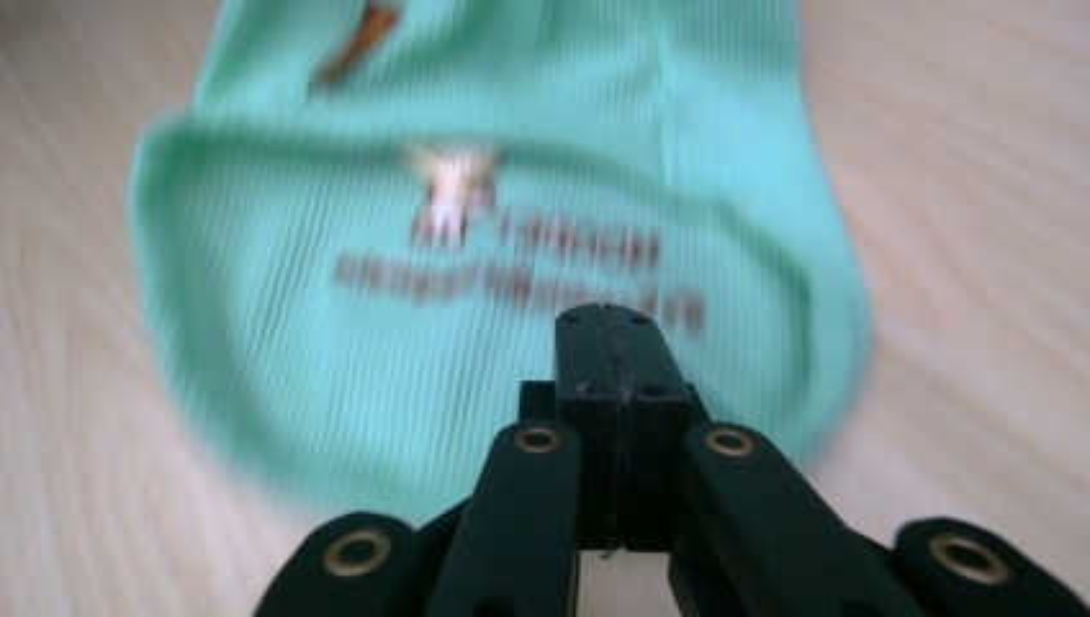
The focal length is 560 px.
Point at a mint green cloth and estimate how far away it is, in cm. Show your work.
Position in the image: (353, 340)
Edges: (137, 262), (854, 262)
Apparent size = 854 - 137 = 717 px
Physical size ~ 19.7 cm
Distance from the camera = focal length * physical size / apparent size = 560 * 19.7 / 717 = 15.4 cm
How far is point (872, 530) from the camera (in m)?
0.116
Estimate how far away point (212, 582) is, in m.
0.120
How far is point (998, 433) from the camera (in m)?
0.124
